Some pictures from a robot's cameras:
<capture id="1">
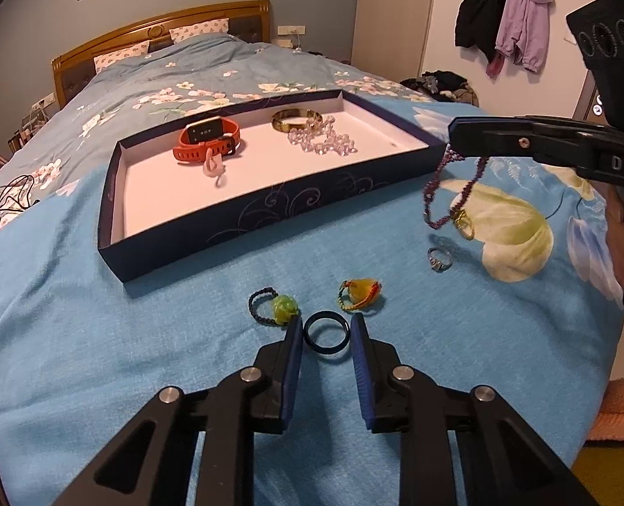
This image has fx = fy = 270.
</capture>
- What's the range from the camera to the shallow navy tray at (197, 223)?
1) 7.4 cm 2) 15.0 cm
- 2
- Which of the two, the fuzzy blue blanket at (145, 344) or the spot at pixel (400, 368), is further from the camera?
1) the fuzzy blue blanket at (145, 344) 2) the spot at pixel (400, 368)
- 1
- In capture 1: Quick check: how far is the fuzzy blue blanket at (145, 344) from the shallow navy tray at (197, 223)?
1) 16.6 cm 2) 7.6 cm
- 2
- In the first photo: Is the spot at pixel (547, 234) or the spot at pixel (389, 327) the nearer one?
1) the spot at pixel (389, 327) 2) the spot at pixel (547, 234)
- 1
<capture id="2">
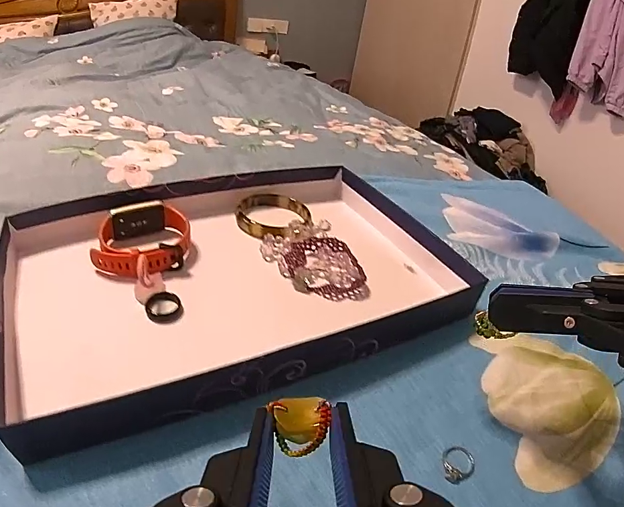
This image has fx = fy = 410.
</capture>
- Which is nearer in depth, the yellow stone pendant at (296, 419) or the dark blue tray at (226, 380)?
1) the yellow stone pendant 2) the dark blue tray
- 1
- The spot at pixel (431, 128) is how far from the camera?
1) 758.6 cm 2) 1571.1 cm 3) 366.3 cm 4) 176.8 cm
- 4
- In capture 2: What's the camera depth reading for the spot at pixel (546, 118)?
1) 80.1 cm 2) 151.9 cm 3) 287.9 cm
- 2
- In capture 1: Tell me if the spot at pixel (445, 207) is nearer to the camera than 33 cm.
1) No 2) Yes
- 2
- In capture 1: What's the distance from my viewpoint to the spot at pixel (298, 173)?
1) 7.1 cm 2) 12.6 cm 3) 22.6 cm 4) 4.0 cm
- 3
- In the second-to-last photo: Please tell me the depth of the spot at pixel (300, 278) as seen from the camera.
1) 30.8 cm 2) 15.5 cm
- 2
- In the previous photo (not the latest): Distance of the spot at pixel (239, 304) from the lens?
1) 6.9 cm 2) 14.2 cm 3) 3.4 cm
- 2
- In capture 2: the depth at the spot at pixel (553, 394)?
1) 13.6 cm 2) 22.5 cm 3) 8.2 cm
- 2
